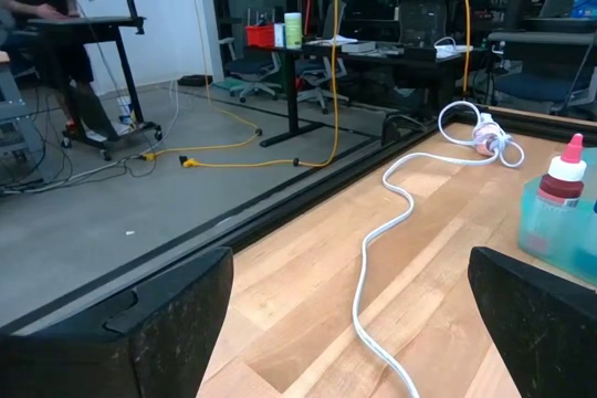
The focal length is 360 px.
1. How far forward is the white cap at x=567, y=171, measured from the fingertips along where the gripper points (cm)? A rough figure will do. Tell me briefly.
To be level with the white cap at x=567, y=171, the gripper must still advance 21 cm.
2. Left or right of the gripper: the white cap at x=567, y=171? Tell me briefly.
To line up with the white cap at x=567, y=171, the gripper must shift right.
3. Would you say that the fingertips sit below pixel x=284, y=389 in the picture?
No.
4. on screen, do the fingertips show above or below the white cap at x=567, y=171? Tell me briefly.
In the 2D image, the fingertips are below the white cap at x=567, y=171.
